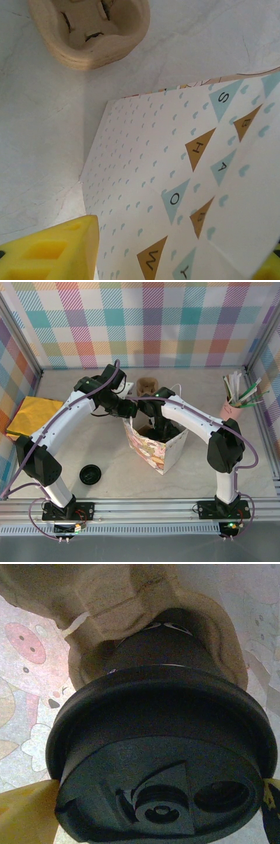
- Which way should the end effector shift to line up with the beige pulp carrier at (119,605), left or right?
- Left
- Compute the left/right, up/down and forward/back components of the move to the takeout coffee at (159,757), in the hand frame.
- 0.1 cm to the left, 2.8 cm up, 1.4 cm back
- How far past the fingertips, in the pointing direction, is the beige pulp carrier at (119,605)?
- 5.8 cm
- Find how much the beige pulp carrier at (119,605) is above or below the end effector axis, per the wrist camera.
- 6.7 cm up
